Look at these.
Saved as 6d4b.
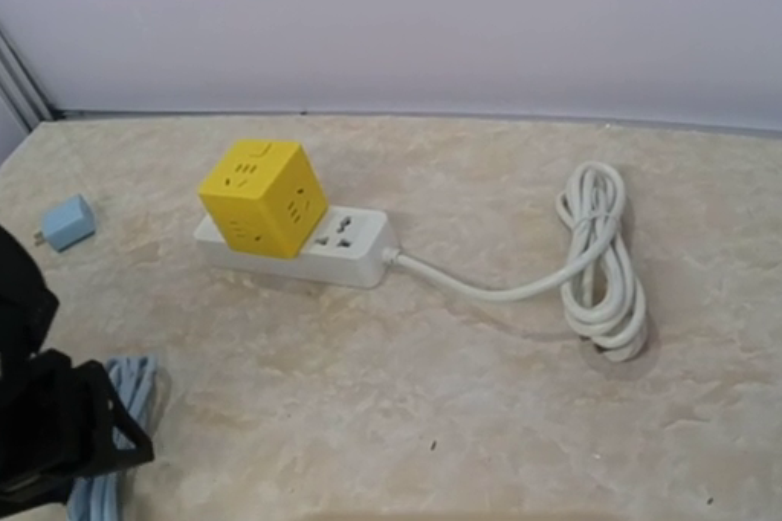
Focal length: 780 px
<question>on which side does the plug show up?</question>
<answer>left</answer>
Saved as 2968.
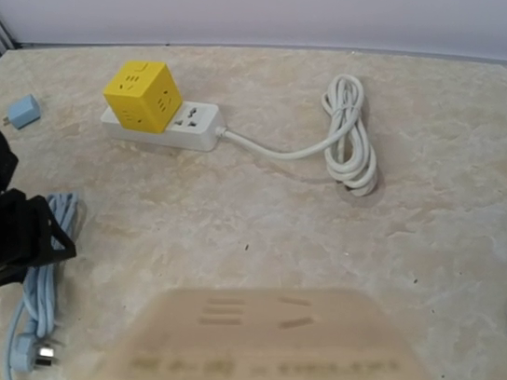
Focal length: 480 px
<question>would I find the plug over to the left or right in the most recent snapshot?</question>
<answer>left</answer>
